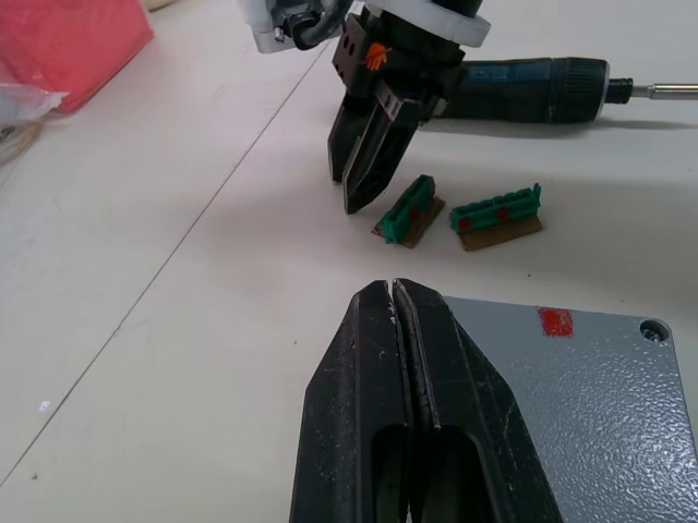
Prompt: Can you tell how far the electric screwdriver located at (524, 88) is from the camera in inches?
Response: Its depth is about 10.4 inches.

Prompt: Is distance camera to the spot at pixel (167, 320) smaller than 20 inches?
Response: Yes

Prompt: How far does the spot at pixel (21, 298) lie from the point of view of this shot in inches?
Response: That's 11.4 inches.

Prompt: Tell me how far it is between the electric screwdriver located at (524, 88) and the spot at pixel (21, 298). (in inches)
Response: About 14.2 inches, straight-line.

Prompt: What's the distance to the spot at pixel (248, 163) from the camera position in inches?
Response: The camera is 12.7 inches from the spot at pixel (248, 163).

